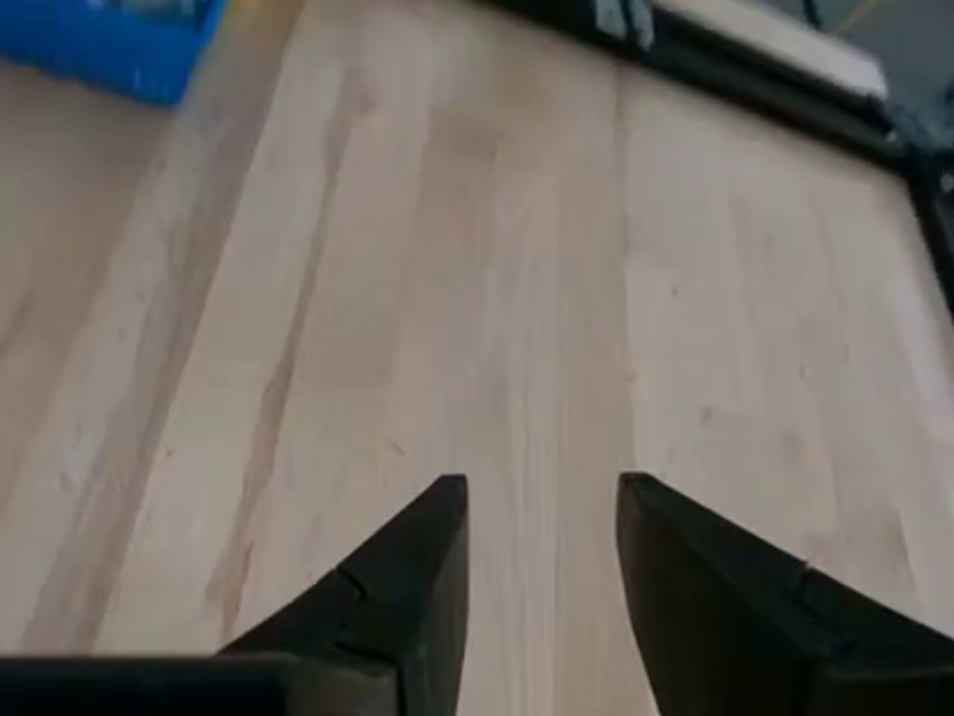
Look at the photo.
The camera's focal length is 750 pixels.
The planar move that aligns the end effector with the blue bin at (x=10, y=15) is 23.0 centimetres left and 9.3 centimetres up.
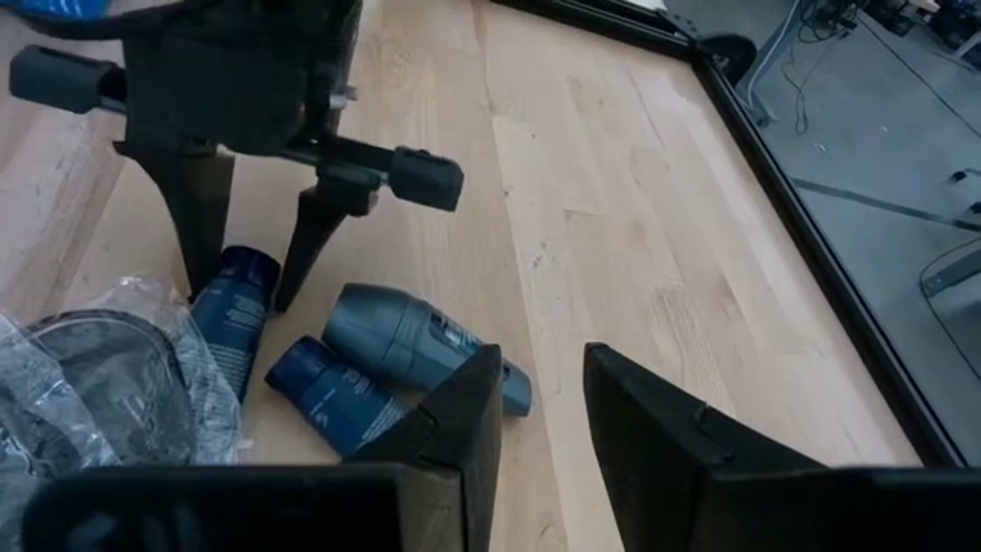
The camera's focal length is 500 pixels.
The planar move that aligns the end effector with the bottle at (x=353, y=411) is 7.3 centimetres left and 7.7 centimetres down.
